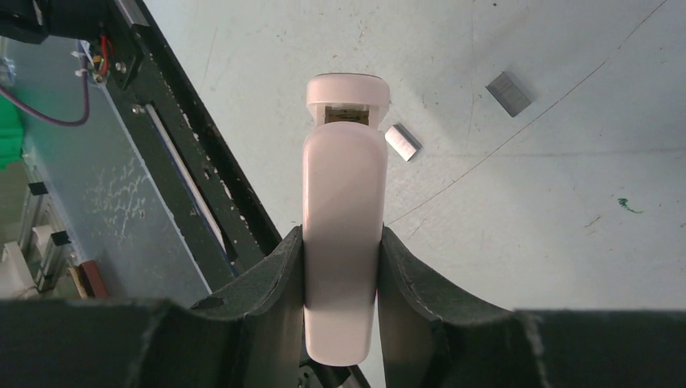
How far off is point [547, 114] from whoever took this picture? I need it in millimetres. 204 mm
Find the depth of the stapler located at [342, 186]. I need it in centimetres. 11.3 cm
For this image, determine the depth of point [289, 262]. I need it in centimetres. 10.2 cm
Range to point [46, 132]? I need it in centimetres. 66.1 cm
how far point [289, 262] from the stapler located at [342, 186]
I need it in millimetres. 29 mm
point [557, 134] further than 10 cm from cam yep
